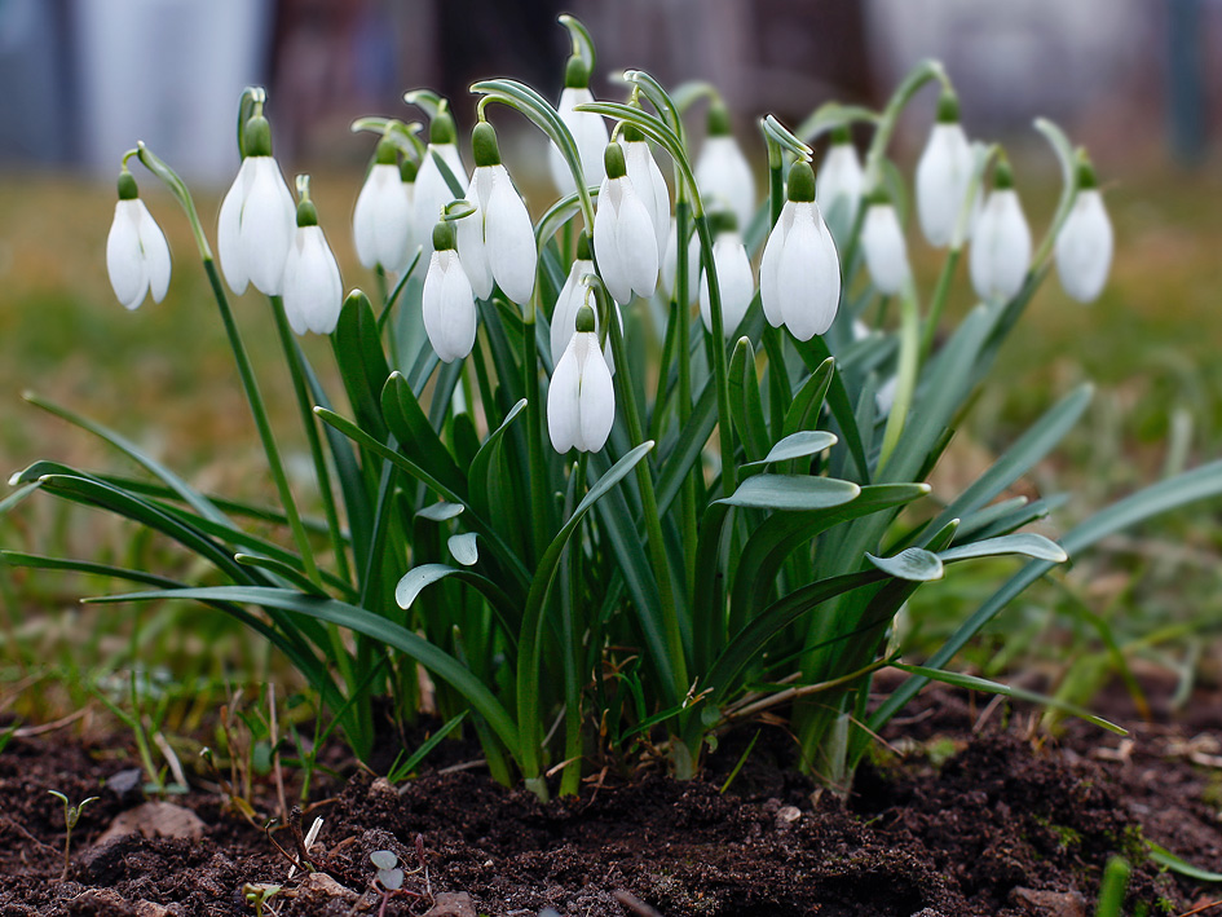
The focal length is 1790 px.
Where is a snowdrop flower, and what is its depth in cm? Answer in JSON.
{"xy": [495, 226], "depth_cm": 31.5}
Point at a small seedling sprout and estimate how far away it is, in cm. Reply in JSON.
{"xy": [70, 825], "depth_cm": 35.1}
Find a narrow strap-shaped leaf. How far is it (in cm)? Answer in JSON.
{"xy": [356, 625], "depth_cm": 34.3}
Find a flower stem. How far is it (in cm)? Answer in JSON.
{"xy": [260, 420], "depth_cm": 36.0}
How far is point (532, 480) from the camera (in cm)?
33.9
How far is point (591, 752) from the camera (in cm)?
36.4
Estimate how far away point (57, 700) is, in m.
0.445
